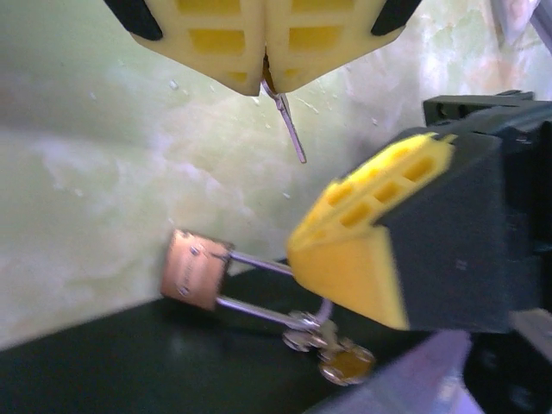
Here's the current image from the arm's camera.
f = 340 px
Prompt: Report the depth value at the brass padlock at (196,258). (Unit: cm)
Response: 14.1cm.

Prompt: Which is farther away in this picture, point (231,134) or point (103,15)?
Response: Point (231,134).

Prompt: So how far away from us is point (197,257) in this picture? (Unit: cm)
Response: 14.1cm.

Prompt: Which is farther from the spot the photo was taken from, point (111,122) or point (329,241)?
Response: Point (111,122).

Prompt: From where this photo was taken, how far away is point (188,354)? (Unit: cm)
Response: 12.9cm.

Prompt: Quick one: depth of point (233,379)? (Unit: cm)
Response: 12.0cm.

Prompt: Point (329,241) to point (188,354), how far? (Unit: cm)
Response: 7.4cm.

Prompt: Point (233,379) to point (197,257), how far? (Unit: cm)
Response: 4.9cm.

